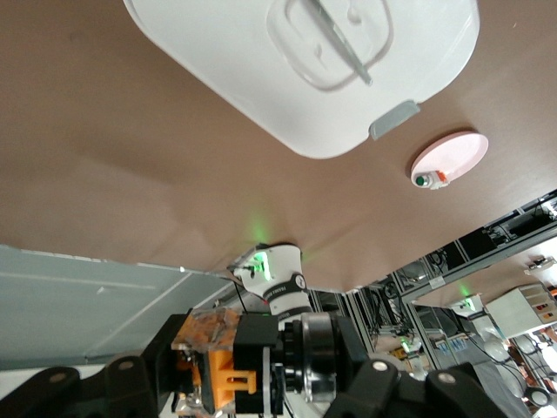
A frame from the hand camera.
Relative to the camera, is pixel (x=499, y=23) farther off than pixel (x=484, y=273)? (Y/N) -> N
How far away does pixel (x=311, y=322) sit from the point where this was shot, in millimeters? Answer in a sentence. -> The depth of pixel (x=311, y=322) is 140 mm.
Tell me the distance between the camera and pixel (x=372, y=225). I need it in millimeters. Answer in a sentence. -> The distance from the camera to pixel (x=372, y=225) comes out to 1031 mm.
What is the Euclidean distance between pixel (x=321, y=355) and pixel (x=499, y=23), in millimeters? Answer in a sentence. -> In the real scene, pixel (x=321, y=355) and pixel (x=499, y=23) are separated by 626 mm, point to point.
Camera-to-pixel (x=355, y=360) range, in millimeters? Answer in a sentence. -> The depth of pixel (x=355, y=360) is 118 mm.
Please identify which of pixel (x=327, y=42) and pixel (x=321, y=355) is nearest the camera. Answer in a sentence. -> The nearer to the camera, of pixel (x=327, y=42) and pixel (x=321, y=355), is pixel (x=321, y=355).
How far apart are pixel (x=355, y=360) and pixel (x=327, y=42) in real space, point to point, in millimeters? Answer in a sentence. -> The distance of pixel (x=355, y=360) from pixel (x=327, y=42) is about 282 mm.
